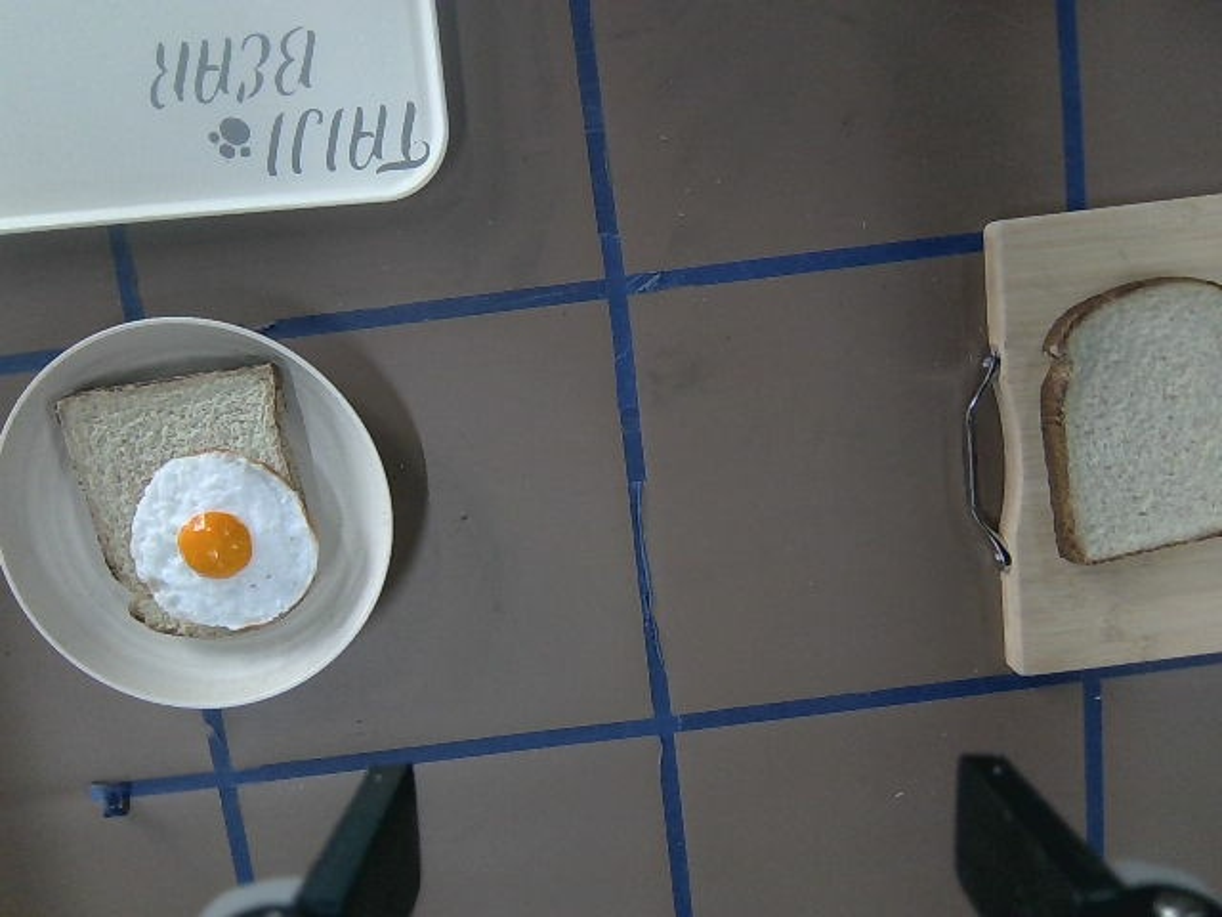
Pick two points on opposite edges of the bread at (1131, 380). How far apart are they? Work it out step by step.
Real size ≈ 13.5 cm
Endpoints: (1131, 283), (1131, 553)
Size in pixels = 553 − 283 = 270 px
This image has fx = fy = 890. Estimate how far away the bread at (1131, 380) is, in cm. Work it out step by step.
Depth = focal length × real size ÷ size in pixels = 890 × 13.5 ÷ 270 = 44.5 cm
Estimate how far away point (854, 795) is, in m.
0.49
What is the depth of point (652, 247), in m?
0.45
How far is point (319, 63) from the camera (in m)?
0.43
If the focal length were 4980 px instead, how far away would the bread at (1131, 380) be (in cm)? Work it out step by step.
Depth = focal length × real size ÷ size in pixels = 4980 × 13.5 ÷ 270 = 249.0 cm
